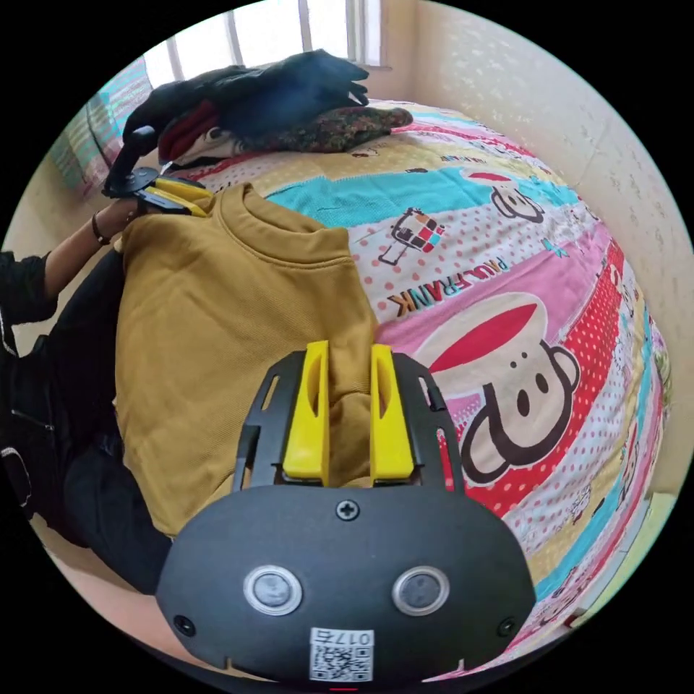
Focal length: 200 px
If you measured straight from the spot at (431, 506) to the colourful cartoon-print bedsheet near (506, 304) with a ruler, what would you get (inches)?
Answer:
10.3 inches
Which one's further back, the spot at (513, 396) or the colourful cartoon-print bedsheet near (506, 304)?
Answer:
the colourful cartoon-print bedsheet near (506, 304)
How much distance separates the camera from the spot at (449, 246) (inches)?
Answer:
8.9 inches
